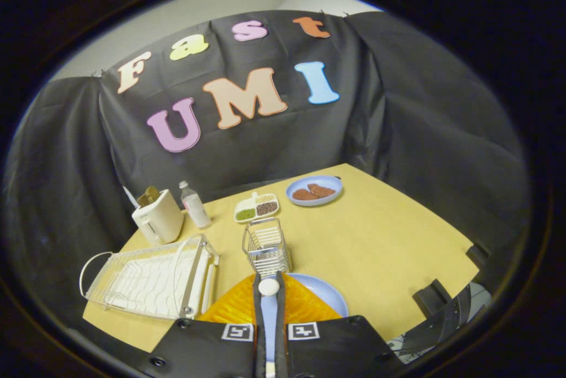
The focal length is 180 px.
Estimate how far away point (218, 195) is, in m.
0.980
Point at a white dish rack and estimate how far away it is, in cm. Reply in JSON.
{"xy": [152, 282], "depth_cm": 39.5}
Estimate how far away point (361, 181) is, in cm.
60.8
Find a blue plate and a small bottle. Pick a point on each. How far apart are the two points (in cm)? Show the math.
Blue plate: pixel (328, 182), depth ≈ 64.1 cm
Small bottle: pixel (191, 201), depth ≈ 57.9 cm
Offset across the image ≈ 49.4 cm
Depth offset = 64.1 - 57.9 = 6.2 cm
Straight-line distance = √(offset across the image² + depth offset²) = √(49.4² + 6.2²) = 49.8 cm
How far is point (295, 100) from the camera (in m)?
0.744
